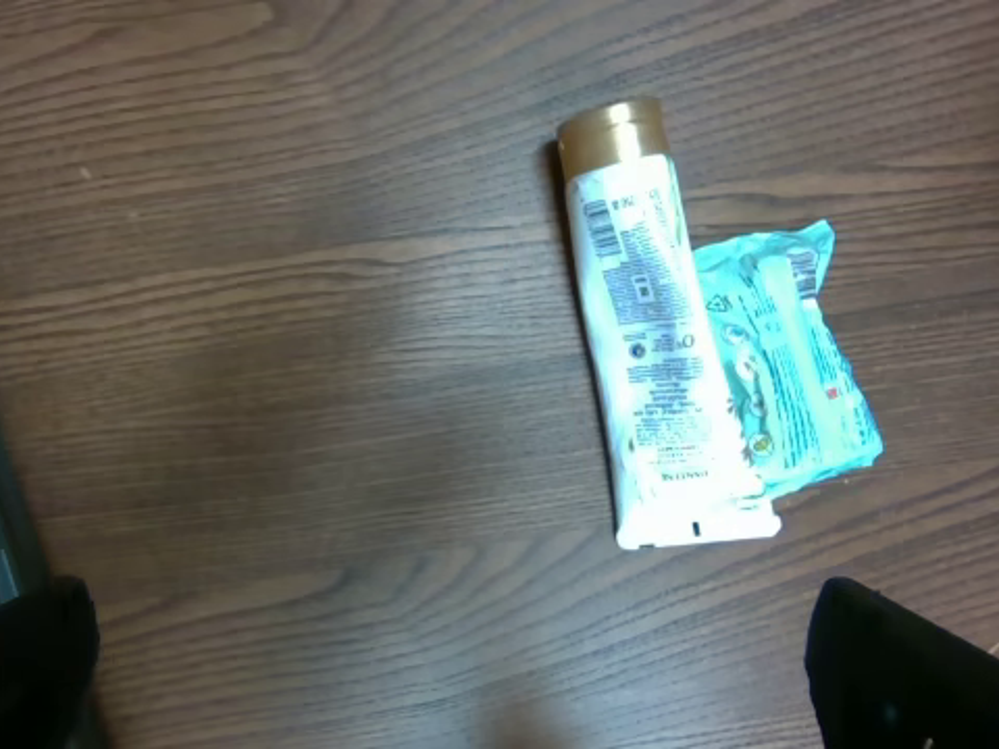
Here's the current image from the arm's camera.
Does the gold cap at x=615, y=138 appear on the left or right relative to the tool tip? That's right.
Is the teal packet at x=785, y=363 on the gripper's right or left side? Right, no doubt.
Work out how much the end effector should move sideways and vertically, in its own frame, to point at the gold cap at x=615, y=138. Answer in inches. To center the gold cap at x=615, y=138 on the tool axis, the gripper moves 3.0 in right and 1.4 in up.
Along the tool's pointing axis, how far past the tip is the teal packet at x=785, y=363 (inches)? About 8.6 in, forward only.
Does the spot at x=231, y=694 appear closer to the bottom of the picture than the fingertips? Yes.
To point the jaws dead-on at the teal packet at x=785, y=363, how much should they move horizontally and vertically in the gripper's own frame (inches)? The gripper should go 6.4 in right and 2.4 in down.
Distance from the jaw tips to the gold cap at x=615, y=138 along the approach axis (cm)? 23.8 cm.
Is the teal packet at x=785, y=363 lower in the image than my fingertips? No.
